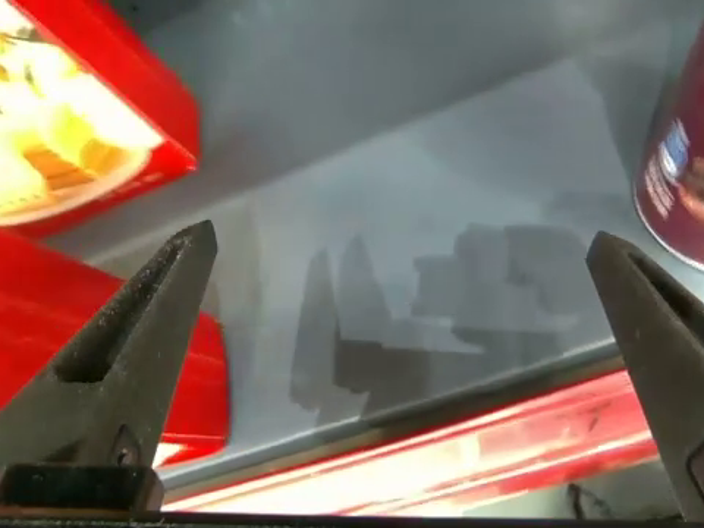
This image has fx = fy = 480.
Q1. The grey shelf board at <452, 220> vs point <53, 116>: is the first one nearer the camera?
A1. yes

